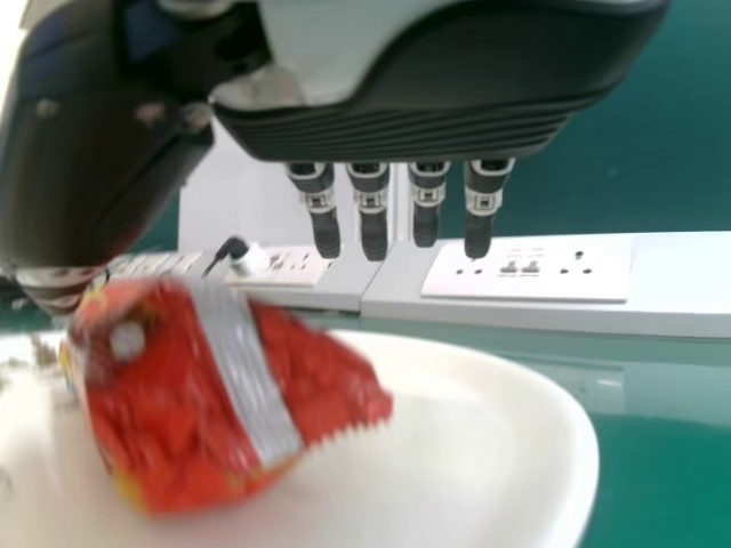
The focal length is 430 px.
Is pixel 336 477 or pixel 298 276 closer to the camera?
pixel 336 477

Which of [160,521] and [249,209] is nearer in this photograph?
[160,521]

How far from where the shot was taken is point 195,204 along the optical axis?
35.68 inches

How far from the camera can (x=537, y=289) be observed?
391mm

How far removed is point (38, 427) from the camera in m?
0.12

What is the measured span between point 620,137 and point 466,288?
0.791ft

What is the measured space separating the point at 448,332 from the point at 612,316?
0.15m

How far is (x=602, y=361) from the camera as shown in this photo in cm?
26.2

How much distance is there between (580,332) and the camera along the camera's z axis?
36.0 cm

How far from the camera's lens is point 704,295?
12.05 inches

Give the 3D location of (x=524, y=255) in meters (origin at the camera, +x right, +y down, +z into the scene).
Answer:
(0.141, -0.020, 0.433)

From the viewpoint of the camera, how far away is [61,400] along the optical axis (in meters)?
0.14

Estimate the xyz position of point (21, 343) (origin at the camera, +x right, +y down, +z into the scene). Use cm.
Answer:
(-21.9, 4.1, 19.7)

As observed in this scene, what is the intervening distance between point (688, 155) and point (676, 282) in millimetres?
150

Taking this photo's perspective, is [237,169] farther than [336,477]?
Yes

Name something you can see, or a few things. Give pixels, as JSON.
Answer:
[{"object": "red foil biscuit packet", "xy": [200, 400]}]

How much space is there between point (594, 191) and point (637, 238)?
0.08 meters

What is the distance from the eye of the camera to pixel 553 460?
0.289ft
